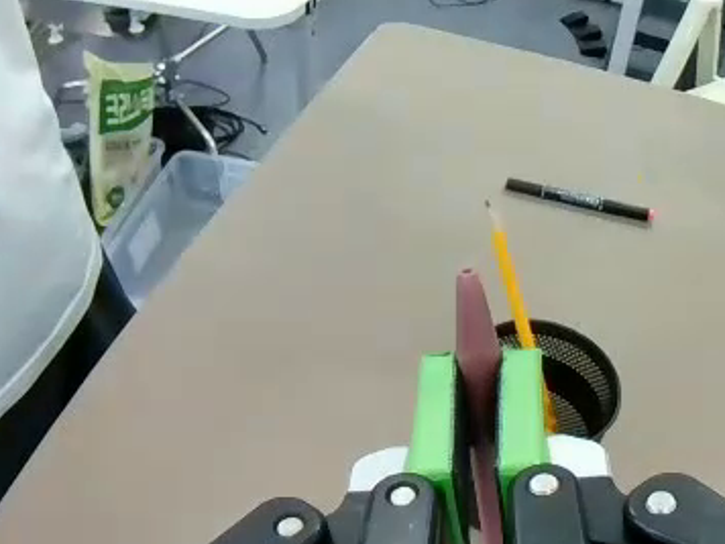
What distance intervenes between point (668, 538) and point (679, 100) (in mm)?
767

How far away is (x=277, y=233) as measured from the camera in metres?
0.585

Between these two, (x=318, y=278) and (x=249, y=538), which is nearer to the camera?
(x=249, y=538)

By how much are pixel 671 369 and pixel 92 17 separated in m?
2.967

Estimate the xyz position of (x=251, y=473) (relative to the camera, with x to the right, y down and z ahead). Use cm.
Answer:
(-6.9, 12.2, 43.7)

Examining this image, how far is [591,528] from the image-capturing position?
99 mm

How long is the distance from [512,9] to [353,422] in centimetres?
298.9

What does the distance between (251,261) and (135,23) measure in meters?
2.708

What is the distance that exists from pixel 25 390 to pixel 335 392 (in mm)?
313

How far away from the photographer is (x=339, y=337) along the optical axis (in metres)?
0.513

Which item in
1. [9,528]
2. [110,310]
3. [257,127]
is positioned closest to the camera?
[9,528]

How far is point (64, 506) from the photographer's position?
1.349 ft

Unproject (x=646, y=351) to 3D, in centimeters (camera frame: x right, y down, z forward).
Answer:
(20.4, 6.0, 50.6)

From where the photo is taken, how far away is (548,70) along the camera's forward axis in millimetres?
787

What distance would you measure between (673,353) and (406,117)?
345 mm

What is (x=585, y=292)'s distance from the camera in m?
0.548

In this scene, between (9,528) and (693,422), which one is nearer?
(9,528)

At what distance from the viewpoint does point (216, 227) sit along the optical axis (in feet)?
1.926

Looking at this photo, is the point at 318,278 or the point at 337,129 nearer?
the point at 318,278

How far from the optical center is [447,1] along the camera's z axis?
122.96 inches

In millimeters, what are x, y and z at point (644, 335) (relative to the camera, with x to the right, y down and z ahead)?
(207, 49, 518)

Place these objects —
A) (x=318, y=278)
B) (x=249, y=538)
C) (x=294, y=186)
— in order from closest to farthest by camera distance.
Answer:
(x=249, y=538), (x=318, y=278), (x=294, y=186)

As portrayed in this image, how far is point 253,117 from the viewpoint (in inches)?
94.64
